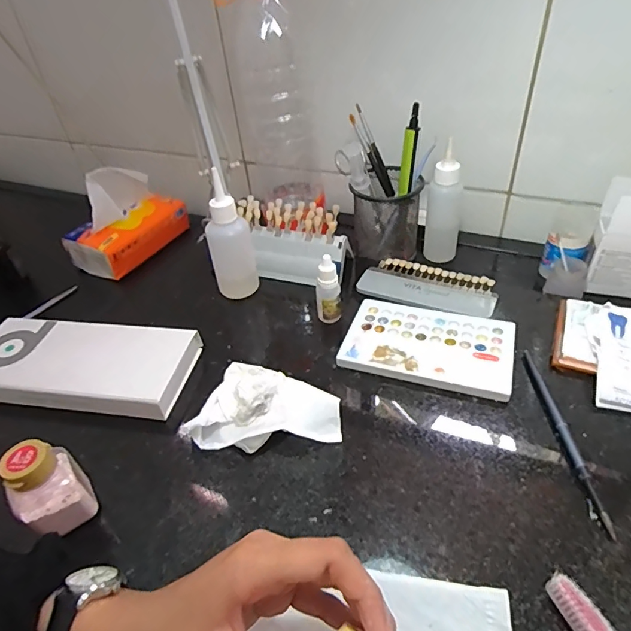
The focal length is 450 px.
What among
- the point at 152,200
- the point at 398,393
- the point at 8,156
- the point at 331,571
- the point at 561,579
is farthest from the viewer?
the point at 8,156

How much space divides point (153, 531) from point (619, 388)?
37.9cm

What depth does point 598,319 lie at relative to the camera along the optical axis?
421 millimetres

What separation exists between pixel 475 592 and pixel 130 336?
36.2cm

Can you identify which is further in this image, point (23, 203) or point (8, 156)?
point (8, 156)

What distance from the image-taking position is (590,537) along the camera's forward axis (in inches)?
11.81

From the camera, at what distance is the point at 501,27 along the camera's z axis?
71.7 cm

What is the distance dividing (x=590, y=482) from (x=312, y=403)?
20.9 cm

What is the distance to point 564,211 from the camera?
1.617 ft

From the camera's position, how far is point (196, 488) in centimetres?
34.9

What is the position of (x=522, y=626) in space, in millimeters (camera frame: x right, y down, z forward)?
(121, 182, 266)

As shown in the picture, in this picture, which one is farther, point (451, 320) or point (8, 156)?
point (8, 156)

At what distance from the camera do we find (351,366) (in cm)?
42.7

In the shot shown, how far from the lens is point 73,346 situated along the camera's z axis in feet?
1.492

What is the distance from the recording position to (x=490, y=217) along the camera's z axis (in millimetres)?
606

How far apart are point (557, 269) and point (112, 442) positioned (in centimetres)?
48.3

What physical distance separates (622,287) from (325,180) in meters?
0.396

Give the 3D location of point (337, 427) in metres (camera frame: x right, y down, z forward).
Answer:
(0.017, 0.087, 0.354)

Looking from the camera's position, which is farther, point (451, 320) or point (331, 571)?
point (451, 320)

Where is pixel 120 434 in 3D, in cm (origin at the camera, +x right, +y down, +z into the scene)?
(-17.1, 10.5, 40.0)

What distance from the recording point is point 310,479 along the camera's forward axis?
0.349 meters

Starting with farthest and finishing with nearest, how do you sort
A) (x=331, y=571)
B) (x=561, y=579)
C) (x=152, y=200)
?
(x=152, y=200), (x=561, y=579), (x=331, y=571)

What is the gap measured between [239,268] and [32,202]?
0.720m
